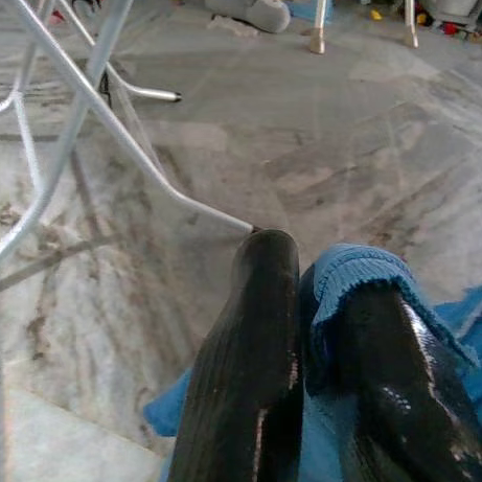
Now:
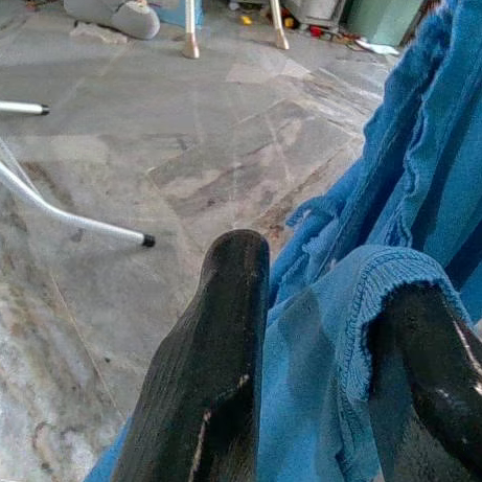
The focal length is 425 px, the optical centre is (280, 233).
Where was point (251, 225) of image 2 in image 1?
[358, 229]
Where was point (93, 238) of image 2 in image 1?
[206, 223]
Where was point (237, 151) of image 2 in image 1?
[352, 151]
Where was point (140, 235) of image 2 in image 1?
[249, 226]
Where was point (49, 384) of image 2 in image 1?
[154, 353]
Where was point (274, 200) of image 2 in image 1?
[385, 206]
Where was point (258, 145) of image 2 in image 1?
[374, 147]
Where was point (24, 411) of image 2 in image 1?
[131, 374]
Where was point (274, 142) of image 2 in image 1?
[391, 145]
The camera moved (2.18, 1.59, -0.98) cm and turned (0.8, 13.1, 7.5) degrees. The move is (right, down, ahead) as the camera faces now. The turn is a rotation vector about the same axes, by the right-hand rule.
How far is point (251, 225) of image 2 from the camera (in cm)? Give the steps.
In image 1: (358, 229)
Lens distortion: small
Without the rotation = (358, 229) rotated by (-0.8, -13.1, -7.5) degrees = (259, 231)
Disparity in x = 259 - 251 = 8 px, too small to triangulate
Depth: about 111.4 cm
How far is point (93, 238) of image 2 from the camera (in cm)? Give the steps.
In image 1: (206, 223)
Lens distortion: small
Without the rotation = (206, 223) rotated by (-0.8, -13.1, -7.5) degrees = (100, 246)
Disparity in y = 246 - 238 = 8 px, too small to triangulate
Depth: about 94.3 cm
